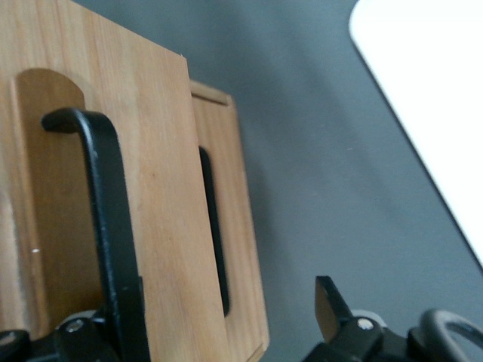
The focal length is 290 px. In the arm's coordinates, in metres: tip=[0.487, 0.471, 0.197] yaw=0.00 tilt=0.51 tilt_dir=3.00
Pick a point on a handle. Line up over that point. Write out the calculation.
Handle: at (106, 226)
Going straight down, the gripper lands at: (327, 214)
Offset right in the image ≈ -0.014 m
Offset up in the image ≈ 0.040 m (measured in the arm's xy plane; from this camera angle, the point appears below the landing spot)
Image right, in the arm's axes = (cos(yaw), sin(yaw)) = (cos(0.00), sin(0.00)) = (1.000, 0.000)
Image up, in the arm's axes = (-sin(yaw), cos(yaw)) = (0.000, 1.000)
Move = offset right × image right + offset up × image up = -0.014 × (1.000, 0.000) + 0.040 × (0.000, 1.000) = (-0.014, 0.040) m
Goal = tip + move = (0.487, 0.471) + (-0.014, 0.040) = (0.473, 0.511) m
Length of the move = √((-0.014)² + 0.040²) = 0.042 m
Already lined up (within 0.02 m)? 0.042 ≥ 0.02, so no
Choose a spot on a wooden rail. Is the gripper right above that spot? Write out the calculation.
Wooden rail: at (45, 212)
Going straight down, the gripper lands at: (327, 214)
Offset right in the image ≈ -0.054 m
Offset up in the image ≈ 0.043 m
Image right, in the arm's axes = (cos(yaw), sin(yaw)) = (cos(0.00), sin(0.00)) = (1.000, 0.000)
Image up, in the arm's axes = (-sin(yaw), cos(yaw)) = (0.000, 1.000)
Move = offset right × image right + offset up × image up = -0.054 × (1.000, 0.000) + 0.043 × (0.000, 1.000) = (-0.054, 0.043) m
Goal = tip + move = (0.487, 0.471) + (-0.054, 0.043) = (0.433, 0.514) m
Length of the move = √((-0.054)² + 0.043²) = 0.069 m
Lined up (within 0.02 m)? 0.069 ≥ 0.02, so no
